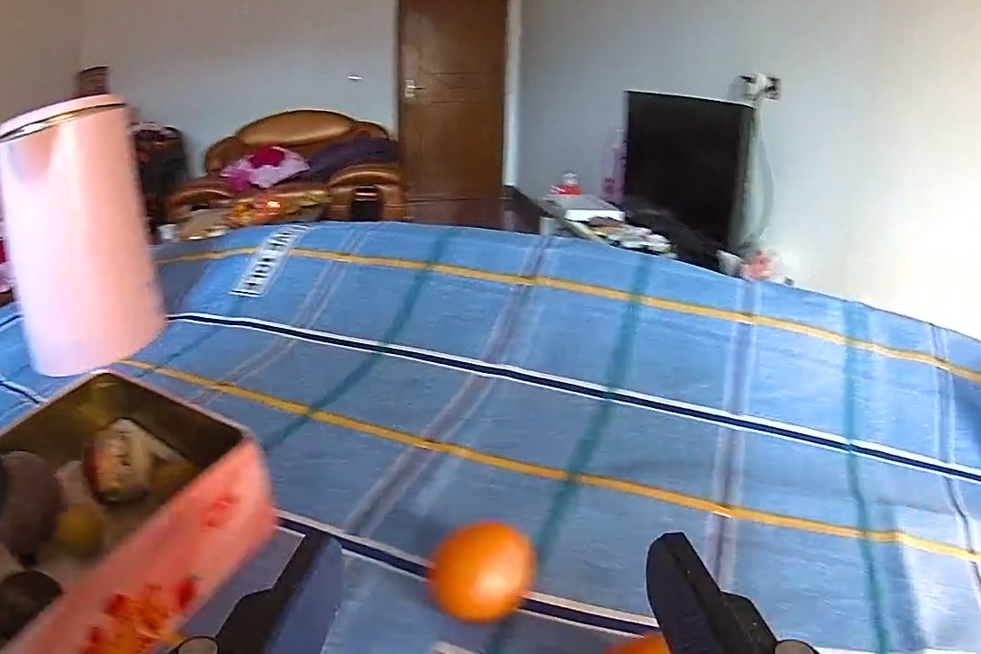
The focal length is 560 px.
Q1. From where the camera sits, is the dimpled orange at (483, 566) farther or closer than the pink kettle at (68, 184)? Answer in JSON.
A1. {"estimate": "closer"}

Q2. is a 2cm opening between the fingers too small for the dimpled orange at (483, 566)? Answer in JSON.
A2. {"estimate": true}

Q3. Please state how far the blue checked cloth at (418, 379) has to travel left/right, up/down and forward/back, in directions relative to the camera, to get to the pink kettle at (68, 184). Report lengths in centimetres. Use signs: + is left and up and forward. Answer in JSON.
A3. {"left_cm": 26.7, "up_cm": 14.6, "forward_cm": -5.1}

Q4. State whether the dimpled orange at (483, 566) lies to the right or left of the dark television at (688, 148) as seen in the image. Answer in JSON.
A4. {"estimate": "left"}

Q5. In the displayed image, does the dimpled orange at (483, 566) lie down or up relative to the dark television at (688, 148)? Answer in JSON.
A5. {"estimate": "down"}

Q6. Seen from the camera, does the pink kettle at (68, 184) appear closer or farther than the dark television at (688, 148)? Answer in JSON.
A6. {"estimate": "closer"}

